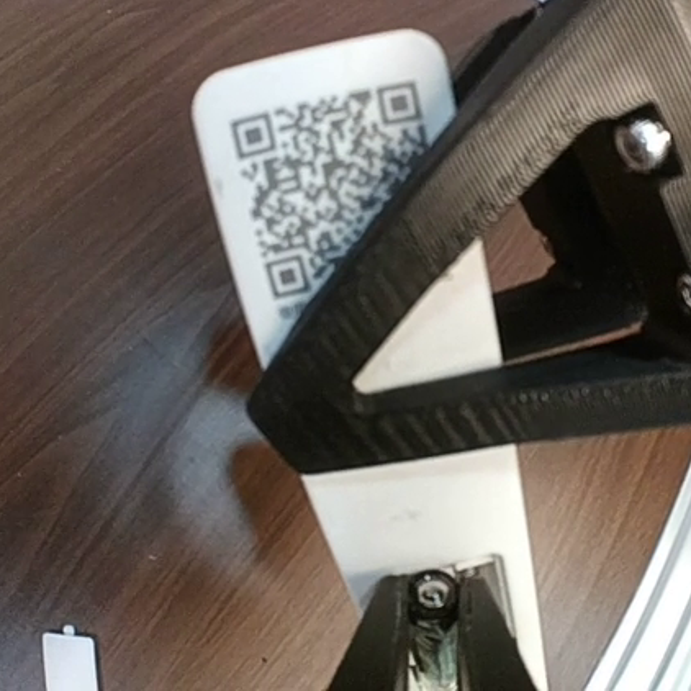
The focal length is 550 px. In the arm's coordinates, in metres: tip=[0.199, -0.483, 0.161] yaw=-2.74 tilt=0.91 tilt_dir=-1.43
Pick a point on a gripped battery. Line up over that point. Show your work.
Gripped battery: at (426, 596)
Where the gripper would land: (432, 600)
Error right in the image ≈ -0.003 m
Error up in the image ≈ 0.001 m
Image right, in the arm's axes = (cos(yaw), sin(yaw)) = (cos(-2.74), sin(-2.74)) = (-0.920, -0.391)
Image up, in the arm's axes = (-sin(yaw), cos(yaw)) = (0.391, -0.920)
Move = error right · image right + error up · image up = -0.003 · (-0.920, -0.391) + 0.001 · (0.391, -0.920) = (0.003, 0.000) m
Goal = tip + move = (0.199, -0.483) + (0.003, 0.000) = (0.202, -0.483) m
Distance to move = √(0.003² + 0.000²) = 0.003 m
Lined up already (within 0.02 m)? 0.003 < 0.02, so yes
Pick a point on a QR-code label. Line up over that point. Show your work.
QR-code label: at (331, 184)
Where the gripper would land: (432, 600)
Error right in the image ≈ -0.029 m
Error up in the image ≈ 0.054 m
Image right, in the arm's axes = (cos(yaw), sin(yaw)) = (cos(-2.74), sin(-2.74)) = (-0.920, -0.391)
Image up, in the arm's axes = (-sin(yaw), cos(yaw)) = (0.391, -0.920)
Move = error right · image right + error up · image up = -0.029 · (-0.920, -0.391) + 0.054 · (0.391, -0.920) = (0.048, -0.038) m
Goal = tip + move = (0.199, -0.483) + (0.048, -0.038) = (0.247, -0.521) m
Distance to move = √(0.048² + (-0.038)²) = 0.061 m
Lined up already (within 0.02 m)? 0.061 ≥ 0.02, so no
